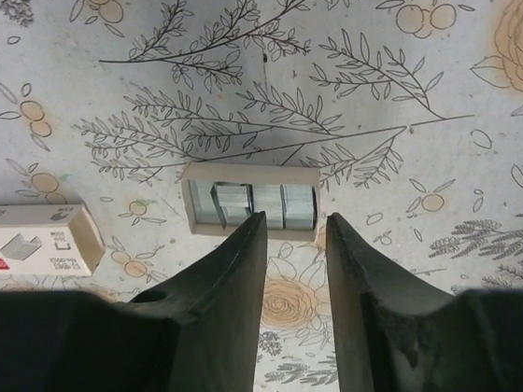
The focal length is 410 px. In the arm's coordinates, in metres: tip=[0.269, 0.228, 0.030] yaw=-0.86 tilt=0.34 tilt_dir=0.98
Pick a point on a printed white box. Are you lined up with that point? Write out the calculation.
Printed white box: at (36, 240)
Where the gripper would land: (299, 198)
Offset right in the picture ≈ -0.119 m
Offset up in the picture ≈ -0.026 m
Picture right, in the arm's axes = (cos(yaw), sin(yaw)) = (cos(-0.86), sin(-0.86)) = (0.652, -0.758)
Picture up, in the arm's axes = (-sin(yaw), cos(yaw)) = (0.758, 0.652)
Move = offset right × picture right + offset up × picture up = -0.119 × (0.652, -0.758) + (-0.026) × (0.758, 0.652) = (-0.097, 0.073) m
Target = tip + move = (0.269, 0.228) + (-0.097, 0.073) = (0.172, 0.301) m
Distance to move = √((-0.097)² + 0.073²) = 0.121 m
Lined up (within 0.02 m)? 0.121 ≥ 0.02, so no
